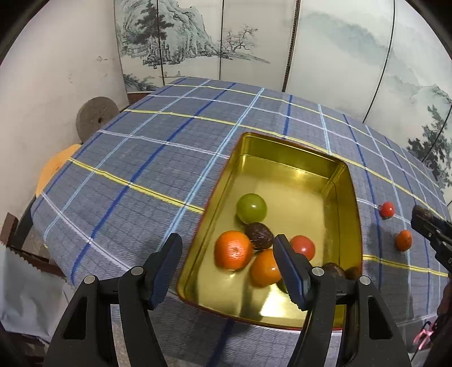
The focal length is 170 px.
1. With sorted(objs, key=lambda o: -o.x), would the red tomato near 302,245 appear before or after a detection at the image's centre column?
Before.
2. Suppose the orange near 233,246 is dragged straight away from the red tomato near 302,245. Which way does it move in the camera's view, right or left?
Left.
